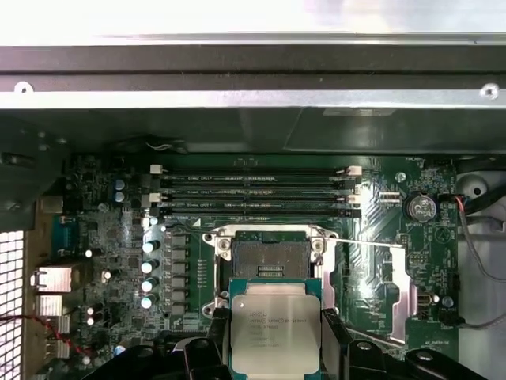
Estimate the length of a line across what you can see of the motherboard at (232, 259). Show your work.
Physical size ≈ 29.9 cm
Opposite edges: (46, 265), (456, 252)
Apparent size = √((456 − 46)² + (265 − 252)²) = 410 px
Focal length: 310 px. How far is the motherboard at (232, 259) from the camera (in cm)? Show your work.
Distance from the camera = focal length × physical size ÷ apparent size = 310 × 29.9 ÷ 410 = 22.6 cm
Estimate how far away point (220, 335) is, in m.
0.136
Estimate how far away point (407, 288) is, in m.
0.182
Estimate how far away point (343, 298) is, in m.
0.237
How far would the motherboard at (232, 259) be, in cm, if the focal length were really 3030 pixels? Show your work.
Distance from the camera = focal length × physical size ÷ apparent size = 3030 × 29.9 ÷ 410 = 221.0 cm
